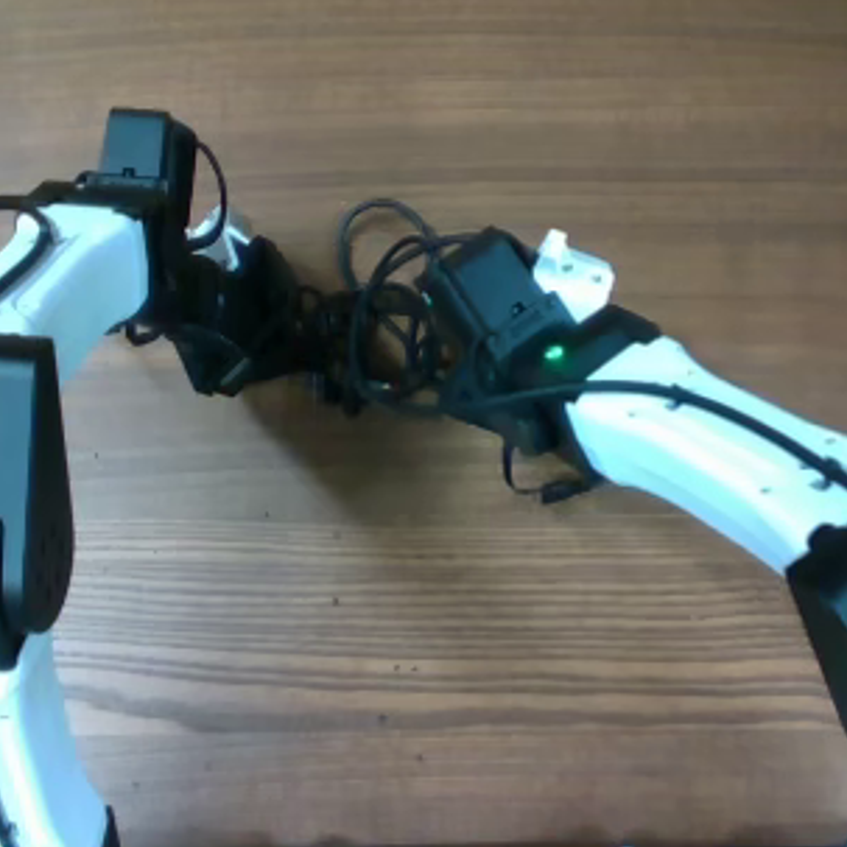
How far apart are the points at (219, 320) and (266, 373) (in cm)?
6.5
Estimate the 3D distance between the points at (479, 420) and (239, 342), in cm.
17.0
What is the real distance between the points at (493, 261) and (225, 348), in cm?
23.3
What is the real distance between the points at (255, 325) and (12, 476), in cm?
35.5
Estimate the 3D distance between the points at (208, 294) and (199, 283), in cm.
0.9
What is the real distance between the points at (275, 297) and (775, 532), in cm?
43.4
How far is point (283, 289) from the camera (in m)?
0.84
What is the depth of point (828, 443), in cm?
51.8
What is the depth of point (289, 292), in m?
0.84
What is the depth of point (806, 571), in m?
0.46
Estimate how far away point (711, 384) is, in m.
0.58
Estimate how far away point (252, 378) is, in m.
0.88
